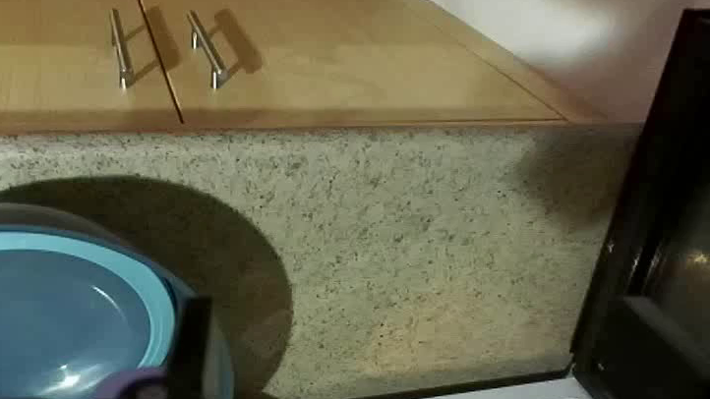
### is the spot at column 705, row 172 more distant from the lens than the spot at column 535, row 10
Return a boolean.
False

### Could you estimate how far the spot at column 410, row 142 is from the camera, in cm? No need to be exact.
61

### Can you tell me which is farther away, the spot at column 150, row 272 or the spot at column 651, row 269?
spot at column 651, row 269

### Give the depth of the spot at column 562, row 199 relative to the camera. Answer in cm. No need to be exact.
71

### So how far away from us is the spot at column 293, row 283 in this picture, in cm? No need to be exact.
64

### How much distance lies between the spot at column 705, row 172 and the spot at column 150, row 272, point to point, in cm? No need to be exact.
46

